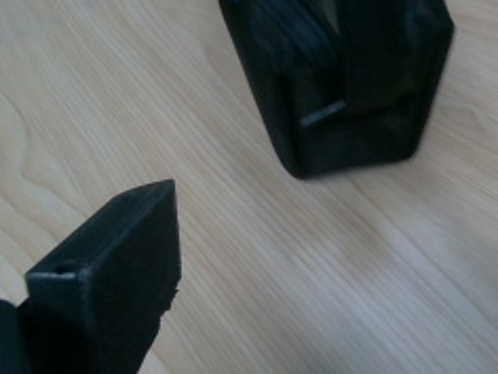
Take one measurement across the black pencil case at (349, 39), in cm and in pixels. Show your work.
Physical span ≈ 7.0 cm
Endpoints: (240, 59), (450, 21)
Span in the image = √((450 - 240)² + (59 - 21)²) = 213 px
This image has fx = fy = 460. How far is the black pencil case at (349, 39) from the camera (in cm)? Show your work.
Distance from the camera = focal length · physical span / span in the image = 460 · 7.0 / 213 = 15.1 cm
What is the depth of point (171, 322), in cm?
15.5
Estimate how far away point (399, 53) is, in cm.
14.6
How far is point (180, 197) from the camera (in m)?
0.188
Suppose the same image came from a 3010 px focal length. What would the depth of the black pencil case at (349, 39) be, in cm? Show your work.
Distance from the camera = focal length · physical span / span in the image = 3010 · 7.0 / 213 = 98.9 cm
